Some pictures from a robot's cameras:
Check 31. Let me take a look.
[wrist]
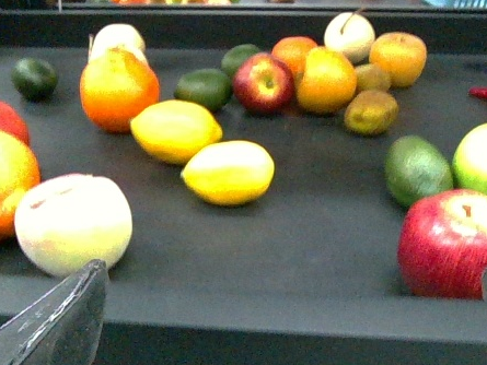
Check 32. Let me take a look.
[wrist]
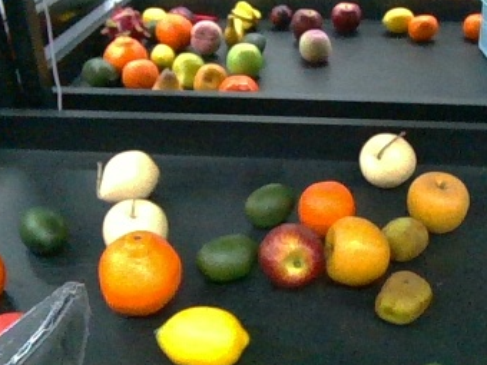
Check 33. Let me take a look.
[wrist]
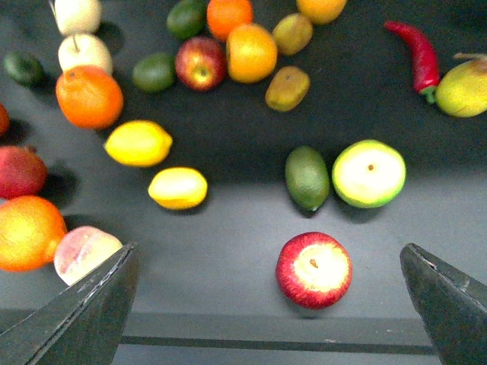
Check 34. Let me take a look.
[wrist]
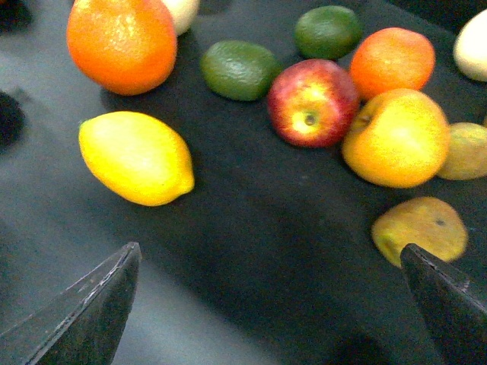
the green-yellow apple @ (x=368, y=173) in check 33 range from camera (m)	0.345
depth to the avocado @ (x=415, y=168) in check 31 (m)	0.376
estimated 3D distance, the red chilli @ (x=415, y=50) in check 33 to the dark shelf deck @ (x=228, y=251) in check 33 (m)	0.413
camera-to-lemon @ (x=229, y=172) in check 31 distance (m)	0.384
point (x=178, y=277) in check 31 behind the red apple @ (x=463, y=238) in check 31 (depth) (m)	0.077
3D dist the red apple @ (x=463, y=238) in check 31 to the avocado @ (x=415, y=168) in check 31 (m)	0.137
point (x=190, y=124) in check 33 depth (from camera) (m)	0.484
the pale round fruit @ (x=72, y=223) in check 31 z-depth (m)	0.286
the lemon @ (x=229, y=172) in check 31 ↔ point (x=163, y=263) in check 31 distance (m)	0.098
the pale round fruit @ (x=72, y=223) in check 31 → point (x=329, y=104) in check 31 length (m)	0.383
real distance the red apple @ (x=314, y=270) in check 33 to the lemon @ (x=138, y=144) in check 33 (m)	0.284
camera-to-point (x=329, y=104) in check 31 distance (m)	0.568
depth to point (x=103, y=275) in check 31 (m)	0.100
